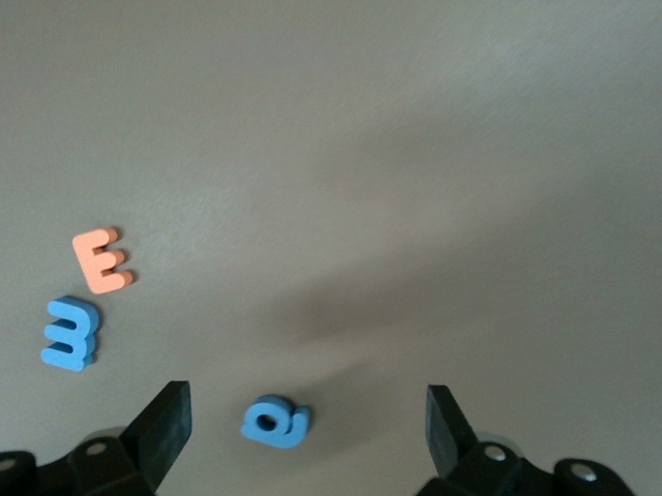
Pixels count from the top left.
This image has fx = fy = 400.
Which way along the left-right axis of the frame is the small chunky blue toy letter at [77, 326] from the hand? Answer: left
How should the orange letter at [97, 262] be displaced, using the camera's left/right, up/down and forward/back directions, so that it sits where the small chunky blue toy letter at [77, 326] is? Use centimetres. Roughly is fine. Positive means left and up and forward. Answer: [+2, -3, +1]
